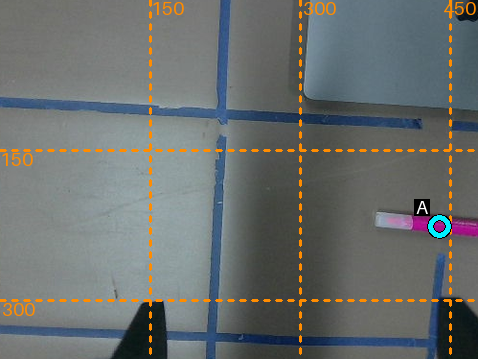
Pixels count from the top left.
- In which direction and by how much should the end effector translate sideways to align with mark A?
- Right: 16.8 centimetres
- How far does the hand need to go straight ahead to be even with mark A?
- 30.1 centimetres
